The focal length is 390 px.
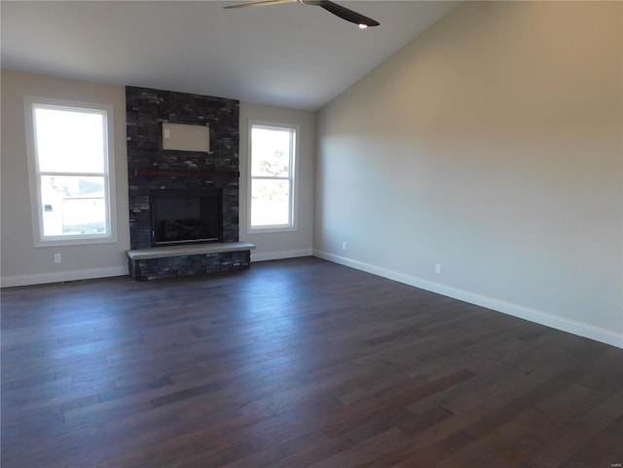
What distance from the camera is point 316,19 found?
172 inches

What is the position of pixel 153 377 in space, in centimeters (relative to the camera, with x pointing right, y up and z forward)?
(-111, -101, 272)

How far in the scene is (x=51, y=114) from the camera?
4.91 metres

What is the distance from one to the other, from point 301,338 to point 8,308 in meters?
3.14

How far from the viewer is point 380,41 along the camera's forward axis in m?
4.98

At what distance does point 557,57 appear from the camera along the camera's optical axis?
3662mm

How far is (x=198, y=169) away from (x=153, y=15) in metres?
2.36

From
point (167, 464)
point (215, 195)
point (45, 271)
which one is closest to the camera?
point (167, 464)

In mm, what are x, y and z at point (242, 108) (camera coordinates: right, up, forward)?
(-1109, 2022, 6254)

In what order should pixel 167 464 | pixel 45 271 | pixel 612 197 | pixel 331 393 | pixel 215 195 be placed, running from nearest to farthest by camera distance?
1. pixel 167 464
2. pixel 331 393
3. pixel 612 197
4. pixel 45 271
5. pixel 215 195

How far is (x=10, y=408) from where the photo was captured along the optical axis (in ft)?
7.59

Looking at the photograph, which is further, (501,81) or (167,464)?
(501,81)

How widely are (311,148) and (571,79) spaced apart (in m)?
4.22

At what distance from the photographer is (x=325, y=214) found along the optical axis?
695 cm

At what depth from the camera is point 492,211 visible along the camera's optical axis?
4.32 m

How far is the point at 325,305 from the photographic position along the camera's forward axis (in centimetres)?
438

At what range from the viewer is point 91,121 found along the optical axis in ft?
17.0

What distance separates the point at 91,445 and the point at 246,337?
1546 mm

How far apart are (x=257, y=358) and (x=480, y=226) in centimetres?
295

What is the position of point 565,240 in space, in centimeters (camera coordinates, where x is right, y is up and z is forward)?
(244, -6, 372)

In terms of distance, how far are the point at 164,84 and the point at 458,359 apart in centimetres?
496

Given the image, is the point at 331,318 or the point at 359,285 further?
the point at 359,285

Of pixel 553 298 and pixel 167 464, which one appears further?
pixel 553 298
